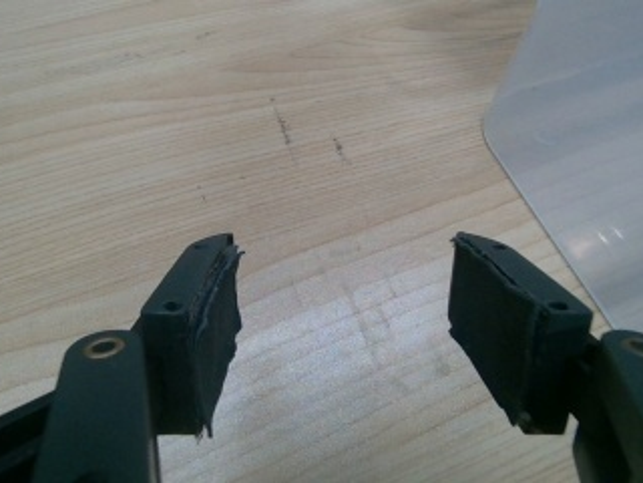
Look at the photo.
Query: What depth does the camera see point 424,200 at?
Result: I'd estimate 0.187 meters.
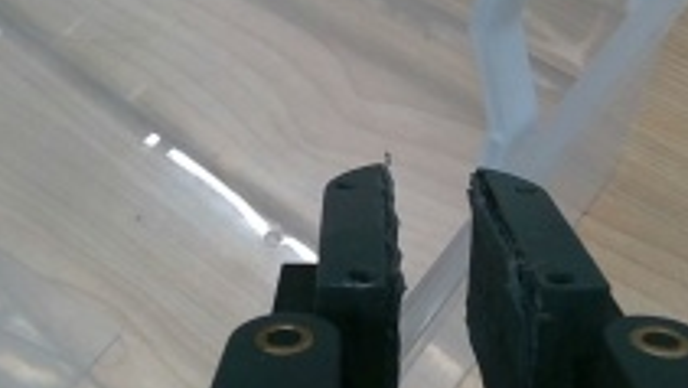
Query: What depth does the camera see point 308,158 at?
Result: I'd estimate 0.243 meters.
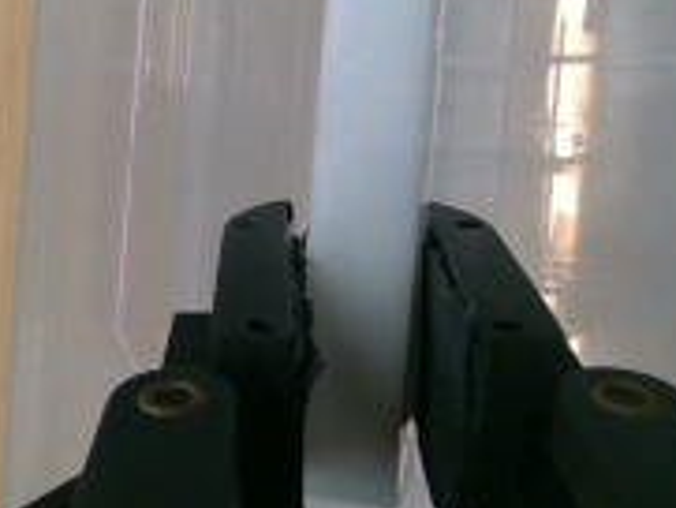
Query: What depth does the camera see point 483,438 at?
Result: I'd estimate 0.083 meters.
